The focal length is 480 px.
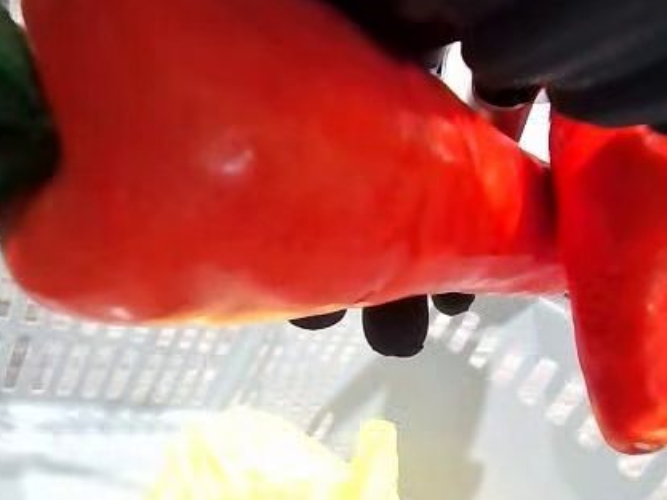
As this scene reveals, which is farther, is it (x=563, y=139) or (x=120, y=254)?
(x=563, y=139)

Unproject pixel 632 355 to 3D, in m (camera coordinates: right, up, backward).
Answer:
(0.050, -0.018, -0.076)

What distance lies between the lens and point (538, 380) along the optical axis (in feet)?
0.673

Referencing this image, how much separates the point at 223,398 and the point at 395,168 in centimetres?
27.3

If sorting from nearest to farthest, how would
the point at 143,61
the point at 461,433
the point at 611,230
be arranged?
the point at 143,61 → the point at 611,230 → the point at 461,433

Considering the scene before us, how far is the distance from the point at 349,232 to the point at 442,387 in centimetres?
20.0

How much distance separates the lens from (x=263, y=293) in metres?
0.061

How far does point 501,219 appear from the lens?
0.080 m

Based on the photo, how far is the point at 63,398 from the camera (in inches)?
10.92

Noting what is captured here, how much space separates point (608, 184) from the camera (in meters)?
0.076

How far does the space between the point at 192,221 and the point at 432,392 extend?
216mm

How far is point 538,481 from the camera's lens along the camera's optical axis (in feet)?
0.620

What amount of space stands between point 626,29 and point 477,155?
0.090ft

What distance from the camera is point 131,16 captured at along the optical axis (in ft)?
0.167

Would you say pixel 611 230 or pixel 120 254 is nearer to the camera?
pixel 120 254

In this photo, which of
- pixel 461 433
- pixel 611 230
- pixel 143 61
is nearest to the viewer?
pixel 143 61

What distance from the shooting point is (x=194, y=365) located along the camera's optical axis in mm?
294

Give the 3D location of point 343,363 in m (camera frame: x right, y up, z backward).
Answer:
(0.006, -0.072, -0.301)

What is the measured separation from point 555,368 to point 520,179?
14.7 cm

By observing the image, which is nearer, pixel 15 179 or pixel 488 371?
pixel 15 179

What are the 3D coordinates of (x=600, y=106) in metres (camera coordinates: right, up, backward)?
(0.034, 0.018, -0.062)

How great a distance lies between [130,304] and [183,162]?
18 millimetres

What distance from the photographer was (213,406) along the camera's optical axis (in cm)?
30.4
